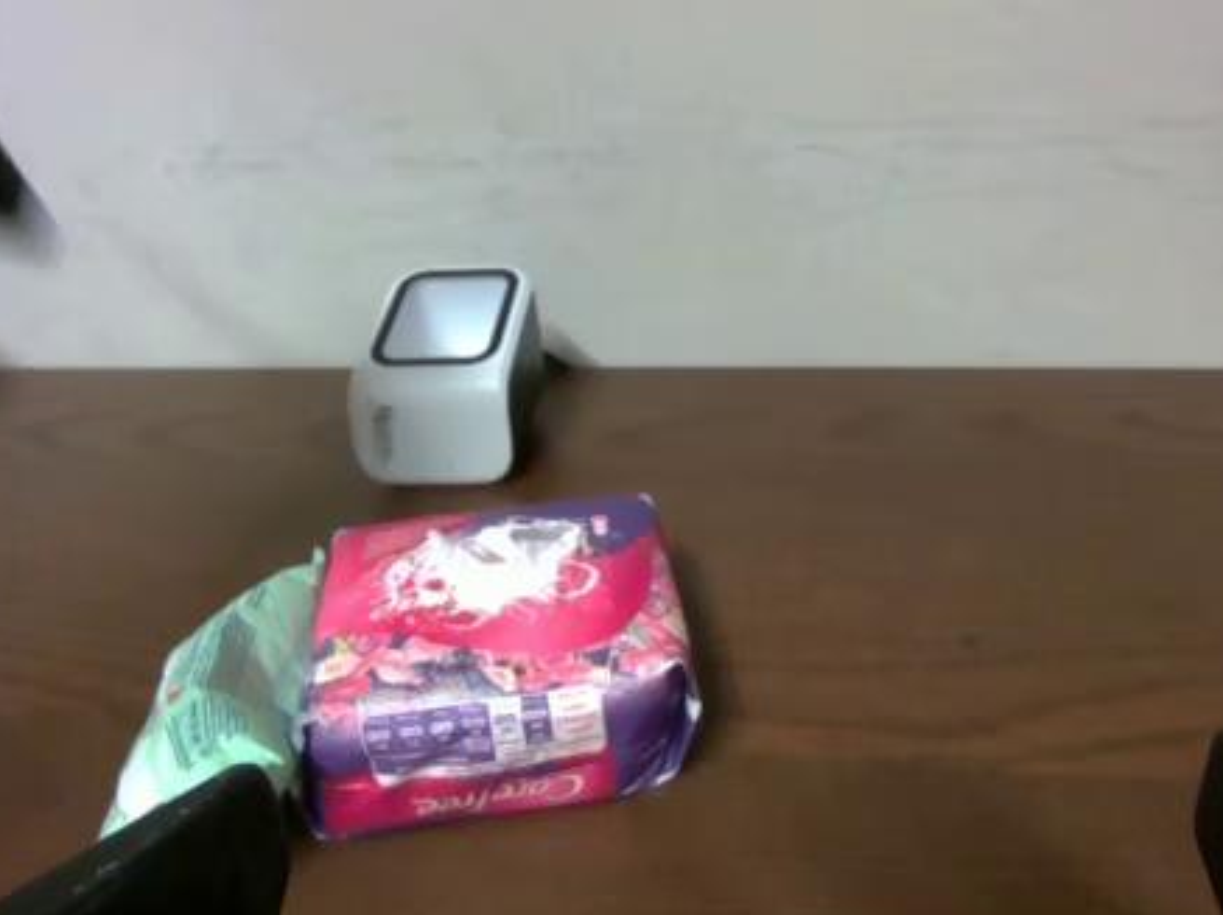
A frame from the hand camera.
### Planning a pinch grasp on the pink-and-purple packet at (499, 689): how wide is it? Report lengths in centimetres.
12 cm

